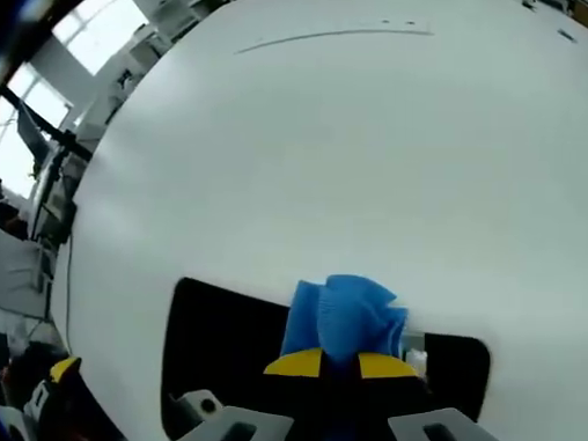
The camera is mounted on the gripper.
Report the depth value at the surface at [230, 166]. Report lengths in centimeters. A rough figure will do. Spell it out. twenty-one centimetres
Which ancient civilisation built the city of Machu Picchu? Machu Picchu was built by the Inca civilisation in the fifteenth century.
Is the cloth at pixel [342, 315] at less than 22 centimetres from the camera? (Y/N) Y
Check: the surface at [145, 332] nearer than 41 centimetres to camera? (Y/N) Y
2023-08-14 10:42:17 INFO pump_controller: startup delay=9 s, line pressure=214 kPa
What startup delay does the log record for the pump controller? The log records a startup delay of 9 s.
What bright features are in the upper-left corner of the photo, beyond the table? Windows
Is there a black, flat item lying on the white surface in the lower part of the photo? Yes, a black, flat item lies on the white surface there.
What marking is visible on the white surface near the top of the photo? A long, thin, slightly curved dark line is visible there.
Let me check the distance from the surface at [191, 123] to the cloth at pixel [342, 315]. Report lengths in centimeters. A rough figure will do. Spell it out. twenty-nine centimetres
